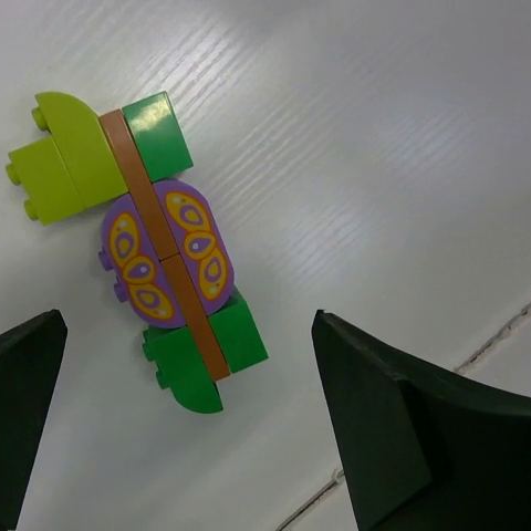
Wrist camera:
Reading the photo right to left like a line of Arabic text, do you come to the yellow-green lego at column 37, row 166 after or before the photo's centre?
after
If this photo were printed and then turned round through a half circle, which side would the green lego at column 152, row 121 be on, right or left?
right
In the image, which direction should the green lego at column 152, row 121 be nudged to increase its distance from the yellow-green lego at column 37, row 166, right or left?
right
